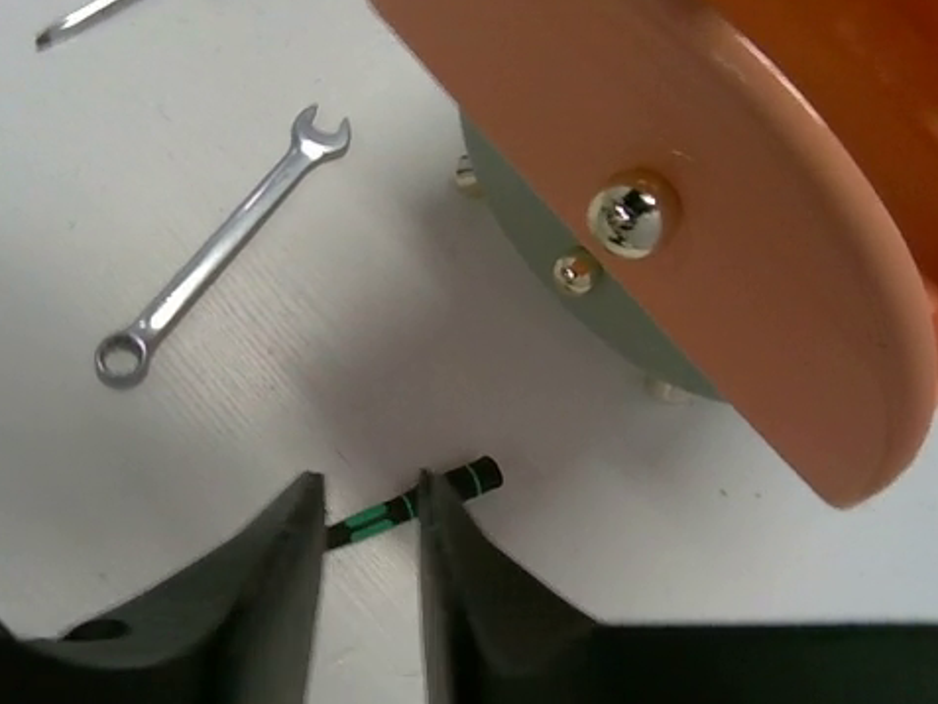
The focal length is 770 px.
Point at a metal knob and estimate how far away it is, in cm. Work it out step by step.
Pixel: (624, 215)
Edge pixels: (604, 244), (665, 183)
Size in the image = √((665 − 604)² + (244 − 183)²) = 86 px
Real size ≈ 2.1 cm
Depth = focal length × real size ÷ size in the image = 770 × 2.1 ÷ 86 = 18.8 cm
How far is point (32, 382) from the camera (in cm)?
34.8
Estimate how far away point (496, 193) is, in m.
0.388
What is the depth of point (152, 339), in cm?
36.4
